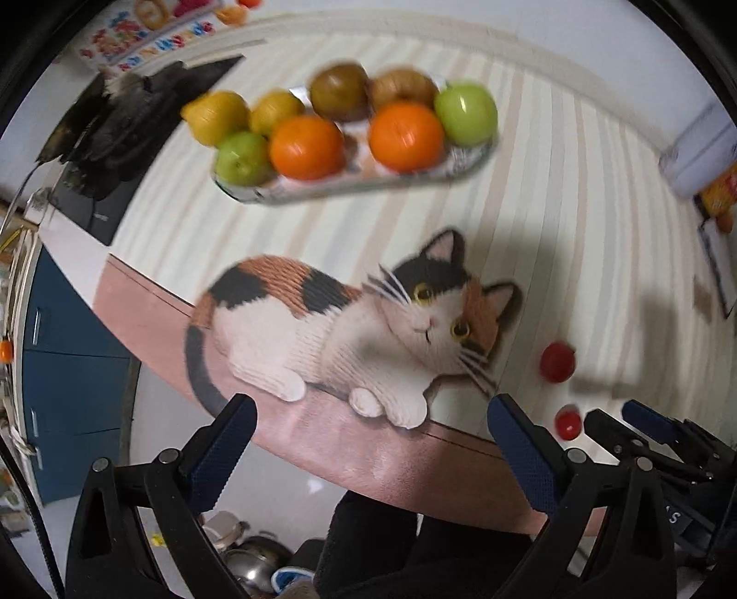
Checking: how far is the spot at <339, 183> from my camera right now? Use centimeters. 22.7 centimeters
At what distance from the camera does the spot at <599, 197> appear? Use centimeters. 21.5 centimeters
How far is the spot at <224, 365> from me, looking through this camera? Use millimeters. 227 millimeters
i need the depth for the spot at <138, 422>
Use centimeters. 105.4 centimeters
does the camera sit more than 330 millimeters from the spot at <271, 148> nope
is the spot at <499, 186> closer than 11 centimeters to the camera nope
